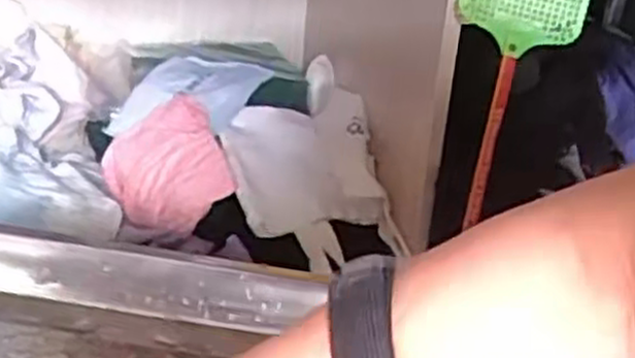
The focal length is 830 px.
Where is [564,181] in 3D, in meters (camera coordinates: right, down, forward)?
(0.307, 0.003, 1.012)

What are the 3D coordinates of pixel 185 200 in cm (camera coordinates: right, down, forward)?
(-16.2, 2.6, 103.5)

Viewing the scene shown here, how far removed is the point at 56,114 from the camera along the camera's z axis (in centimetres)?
115.0

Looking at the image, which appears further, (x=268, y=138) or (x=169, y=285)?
(x=268, y=138)

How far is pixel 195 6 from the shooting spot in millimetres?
1281

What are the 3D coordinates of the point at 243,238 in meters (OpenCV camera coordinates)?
(-0.089, 0.072, 1.026)

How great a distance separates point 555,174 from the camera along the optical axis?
3.294 feet

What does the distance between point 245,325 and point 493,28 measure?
48.6 centimetres

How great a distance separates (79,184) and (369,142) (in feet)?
1.267

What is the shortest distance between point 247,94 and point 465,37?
1.266 feet

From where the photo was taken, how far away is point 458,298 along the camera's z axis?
0.927ft

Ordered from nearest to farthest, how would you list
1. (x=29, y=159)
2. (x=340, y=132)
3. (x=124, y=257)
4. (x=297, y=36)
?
(x=124, y=257)
(x=29, y=159)
(x=340, y=132)
(x=297, y=36)

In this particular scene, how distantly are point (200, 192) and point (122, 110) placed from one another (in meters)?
0.227

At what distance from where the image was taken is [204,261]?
54.1 cm

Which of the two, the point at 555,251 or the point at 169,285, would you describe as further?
the point at 169,285

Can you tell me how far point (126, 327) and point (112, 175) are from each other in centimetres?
54.4

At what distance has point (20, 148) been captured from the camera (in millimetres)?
1031

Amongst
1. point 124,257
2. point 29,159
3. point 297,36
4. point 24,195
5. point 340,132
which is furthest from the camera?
point 297,36

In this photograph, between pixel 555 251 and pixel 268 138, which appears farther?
pixel 268 138

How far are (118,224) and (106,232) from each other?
0.021 meters

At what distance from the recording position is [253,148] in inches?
43.93

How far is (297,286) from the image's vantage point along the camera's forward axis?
0.542 meters

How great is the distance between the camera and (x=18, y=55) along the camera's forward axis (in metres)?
1.207
